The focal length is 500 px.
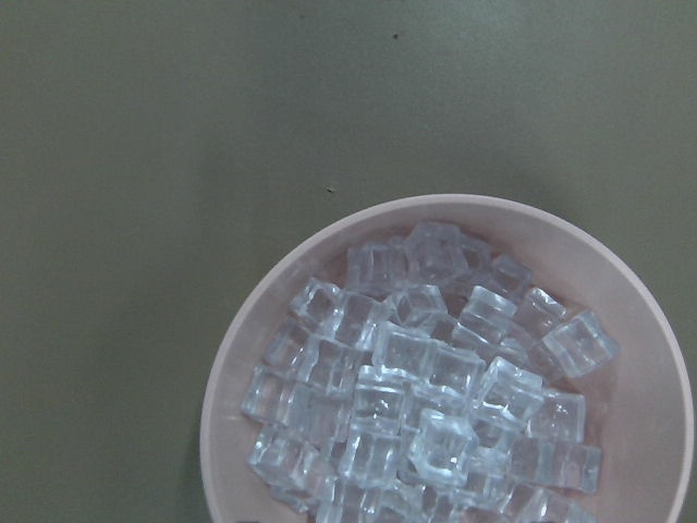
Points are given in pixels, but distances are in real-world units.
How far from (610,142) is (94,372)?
33.2 centimetres

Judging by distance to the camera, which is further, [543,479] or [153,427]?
[153,427]

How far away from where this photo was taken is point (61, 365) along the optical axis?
0.970 ft

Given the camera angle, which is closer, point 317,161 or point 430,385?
point 430,385

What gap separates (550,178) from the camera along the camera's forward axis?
296mm

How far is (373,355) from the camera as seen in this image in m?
0.233

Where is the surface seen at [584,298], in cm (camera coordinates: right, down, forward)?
(11.1, 1.8, 23.9)

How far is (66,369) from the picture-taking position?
0.971 ft

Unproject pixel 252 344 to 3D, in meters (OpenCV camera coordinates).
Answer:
(-0.044, 0.039, 0.229)

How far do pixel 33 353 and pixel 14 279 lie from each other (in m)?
0.045

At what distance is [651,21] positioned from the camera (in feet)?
0.961

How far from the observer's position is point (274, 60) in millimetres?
289

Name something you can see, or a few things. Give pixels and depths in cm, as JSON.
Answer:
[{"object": "pink bowl", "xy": [223, 415], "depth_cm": 21.4}]

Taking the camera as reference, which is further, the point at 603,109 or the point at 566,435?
the point at 603,109

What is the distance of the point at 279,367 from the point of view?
242mm

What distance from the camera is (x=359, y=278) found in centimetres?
24.1

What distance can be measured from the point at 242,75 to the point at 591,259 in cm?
21.0

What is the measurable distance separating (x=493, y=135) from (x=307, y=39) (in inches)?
4.77
